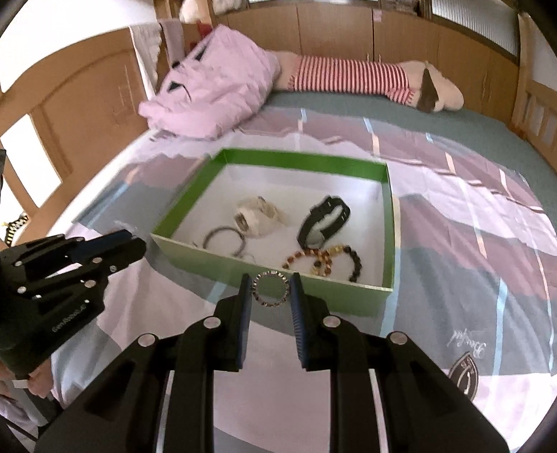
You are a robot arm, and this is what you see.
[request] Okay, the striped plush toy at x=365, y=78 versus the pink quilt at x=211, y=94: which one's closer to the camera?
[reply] The pink quilt
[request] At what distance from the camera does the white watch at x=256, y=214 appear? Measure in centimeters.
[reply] 30.0 centimeters
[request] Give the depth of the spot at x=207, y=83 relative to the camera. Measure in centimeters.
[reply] 53.9 centimeters
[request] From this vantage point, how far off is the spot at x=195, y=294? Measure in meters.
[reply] 0.260 meters
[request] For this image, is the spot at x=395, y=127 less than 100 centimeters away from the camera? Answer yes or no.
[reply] Yes
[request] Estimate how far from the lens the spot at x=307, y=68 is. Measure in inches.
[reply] 30.4 inches
